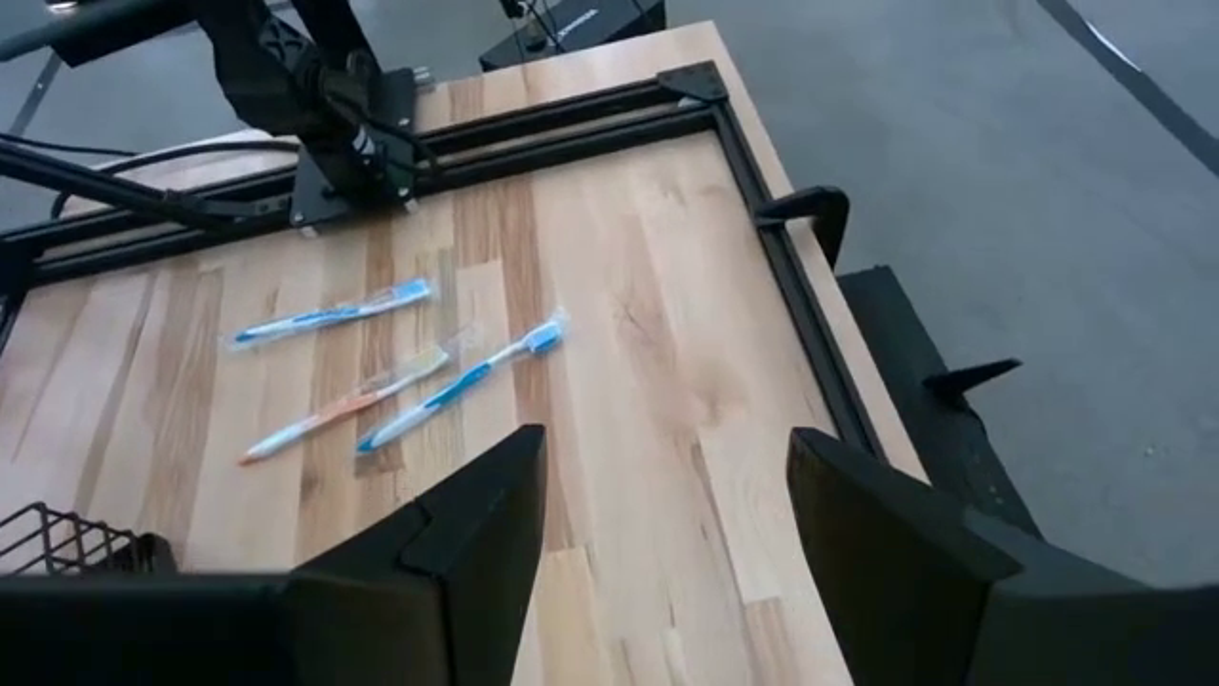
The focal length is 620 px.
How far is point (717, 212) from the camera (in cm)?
56.0
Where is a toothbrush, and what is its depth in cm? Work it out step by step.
Location: (539, 342)
Endpoints: (360, 454), (564, 324)
Span in the image = √((564 − 360)² + (454 − 324)²) = 242 px
Actual span ≈ 19.0 cm
Depth = focal length × actual span ÷ span in the image = 620 × 19.0 ÷ 242 = 48.7 cm
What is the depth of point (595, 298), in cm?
52.9
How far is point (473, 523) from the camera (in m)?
0.070
